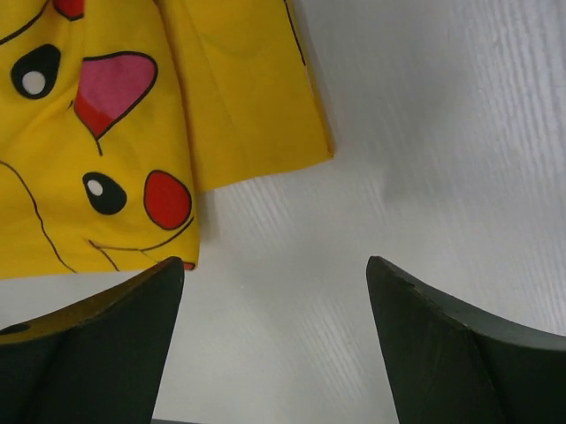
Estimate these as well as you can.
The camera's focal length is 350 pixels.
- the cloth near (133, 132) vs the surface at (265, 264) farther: surface at (265, 264)
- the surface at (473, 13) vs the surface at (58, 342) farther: surface at (473, 13)
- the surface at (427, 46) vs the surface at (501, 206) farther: surface at (501, 206)
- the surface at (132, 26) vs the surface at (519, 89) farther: surface at (132, 26)
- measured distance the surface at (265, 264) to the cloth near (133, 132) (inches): 4.2
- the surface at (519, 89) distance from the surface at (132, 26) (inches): 6.5
